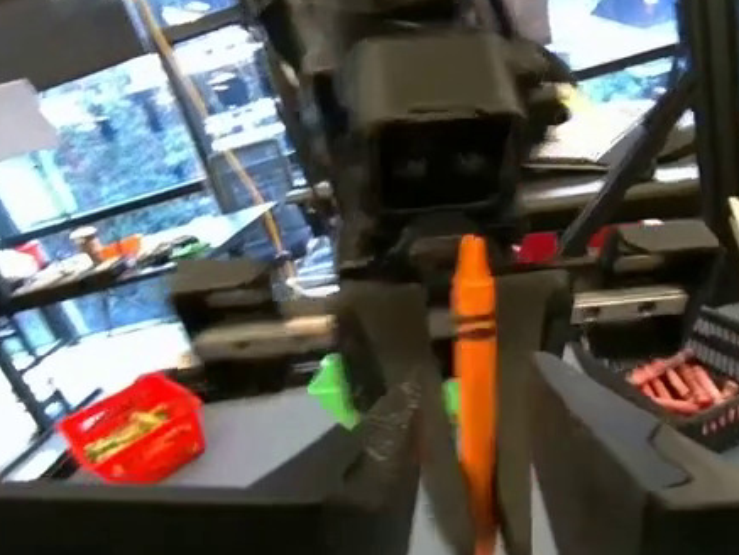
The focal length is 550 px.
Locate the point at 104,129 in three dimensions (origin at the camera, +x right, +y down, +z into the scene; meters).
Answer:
(-1.545, -0.865, 3.324)

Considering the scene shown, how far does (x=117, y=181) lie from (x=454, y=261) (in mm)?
3641

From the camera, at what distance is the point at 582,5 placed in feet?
8.57

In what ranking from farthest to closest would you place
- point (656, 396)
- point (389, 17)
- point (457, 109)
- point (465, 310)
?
1. point (656, 396)
2. point (389, 17)
3. point (457, 109)
4. point (465, 310)

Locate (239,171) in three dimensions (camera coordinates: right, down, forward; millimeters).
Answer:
(-767, -629, 3335)

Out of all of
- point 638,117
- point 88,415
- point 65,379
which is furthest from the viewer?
point 65,379

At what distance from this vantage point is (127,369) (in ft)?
10.51

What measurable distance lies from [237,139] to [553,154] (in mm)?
2684

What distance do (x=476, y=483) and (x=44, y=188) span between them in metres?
3.92

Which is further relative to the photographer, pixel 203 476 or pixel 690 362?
pixel 203 476

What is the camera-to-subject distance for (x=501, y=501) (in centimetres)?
12.9

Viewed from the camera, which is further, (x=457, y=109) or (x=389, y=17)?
(x=389, y=17)

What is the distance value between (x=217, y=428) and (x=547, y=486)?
58.2 cm

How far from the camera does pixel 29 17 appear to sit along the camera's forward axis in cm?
304.6

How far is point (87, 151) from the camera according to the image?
3.38 meters

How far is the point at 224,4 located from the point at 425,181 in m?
3.27

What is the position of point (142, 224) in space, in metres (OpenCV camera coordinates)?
(-1.395, -0.329, 3.504)

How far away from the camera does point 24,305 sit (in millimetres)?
2147

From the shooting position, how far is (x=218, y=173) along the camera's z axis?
3.35 meters

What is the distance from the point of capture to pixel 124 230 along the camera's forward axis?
3525 millimetres

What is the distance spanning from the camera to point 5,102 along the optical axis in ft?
10.31

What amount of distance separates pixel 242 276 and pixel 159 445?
1.459 feet
